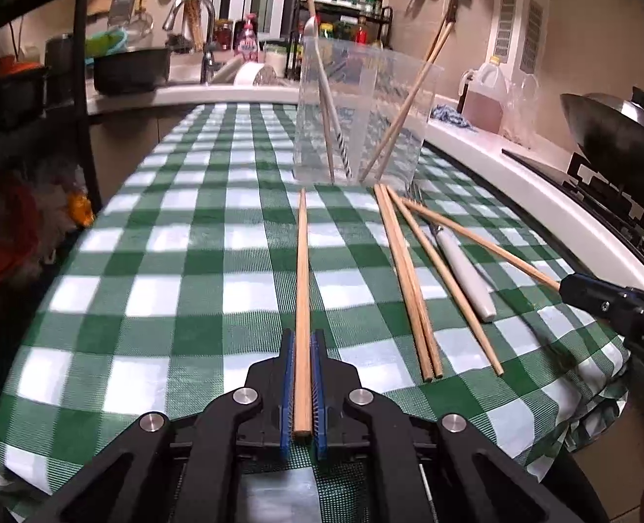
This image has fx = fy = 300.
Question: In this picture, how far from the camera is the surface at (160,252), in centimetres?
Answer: 18.7 cm

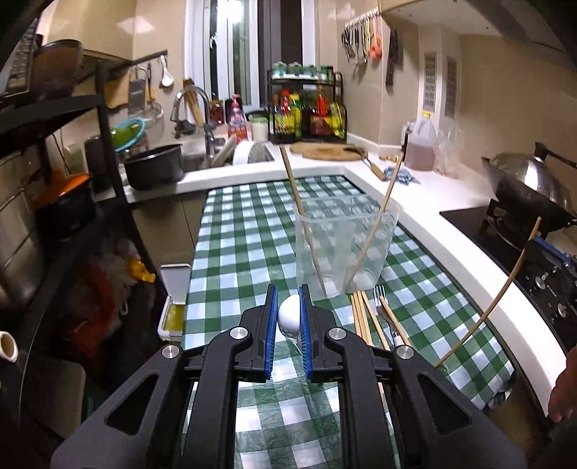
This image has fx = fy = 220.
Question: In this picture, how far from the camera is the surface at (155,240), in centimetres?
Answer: 76.6 cm

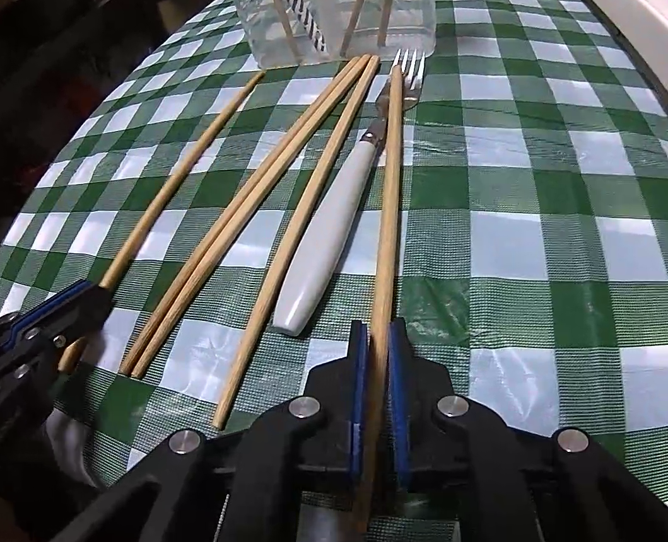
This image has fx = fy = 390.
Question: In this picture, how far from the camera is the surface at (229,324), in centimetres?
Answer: 15.2 cm

